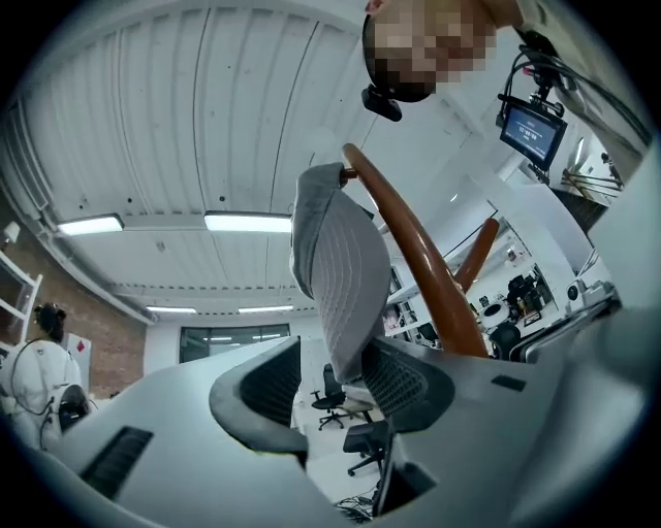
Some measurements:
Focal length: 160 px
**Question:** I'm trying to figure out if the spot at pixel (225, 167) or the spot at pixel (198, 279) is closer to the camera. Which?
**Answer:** The spot at pixel (225, 167).

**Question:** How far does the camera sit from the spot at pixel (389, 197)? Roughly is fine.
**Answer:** 0.16 meters.

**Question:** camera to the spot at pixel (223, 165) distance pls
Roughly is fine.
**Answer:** 1.12 meters.

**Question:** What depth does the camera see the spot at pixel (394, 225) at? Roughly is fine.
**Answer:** 0.15 meters.

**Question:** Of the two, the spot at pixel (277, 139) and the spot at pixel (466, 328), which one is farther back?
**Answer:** The spot at pixel (277, 139).

